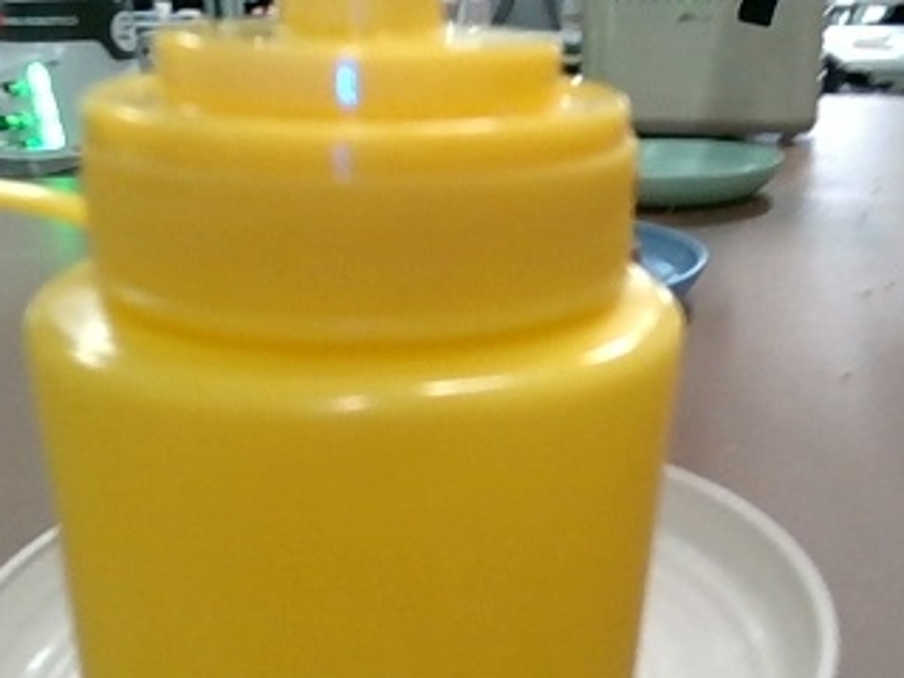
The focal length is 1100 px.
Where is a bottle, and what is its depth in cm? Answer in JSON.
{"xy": [354, 365], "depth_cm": 6.3}
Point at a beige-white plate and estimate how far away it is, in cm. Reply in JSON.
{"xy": [741, 634], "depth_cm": 26.1}
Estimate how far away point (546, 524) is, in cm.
6.7
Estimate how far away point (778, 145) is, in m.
1.098
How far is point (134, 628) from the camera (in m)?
0.067
